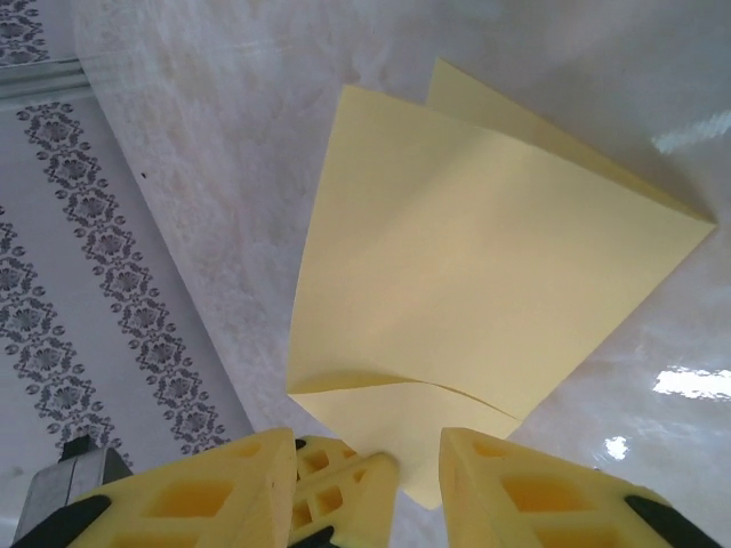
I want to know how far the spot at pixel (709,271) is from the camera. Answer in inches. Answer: Around 4.3 inches.
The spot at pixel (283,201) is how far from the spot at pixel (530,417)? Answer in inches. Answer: Around 7.4 inches.
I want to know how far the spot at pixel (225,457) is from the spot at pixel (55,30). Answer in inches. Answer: Around 27.1 inches.
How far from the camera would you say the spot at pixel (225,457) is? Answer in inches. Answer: Around 3.0 inches.
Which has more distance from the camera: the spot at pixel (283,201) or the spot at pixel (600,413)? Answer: The spot at pixel (283,201).
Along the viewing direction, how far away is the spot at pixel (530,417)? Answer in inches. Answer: Around 7.1 inches.
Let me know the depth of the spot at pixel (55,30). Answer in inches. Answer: Around 21.7 inches.
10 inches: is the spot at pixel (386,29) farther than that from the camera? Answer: No.
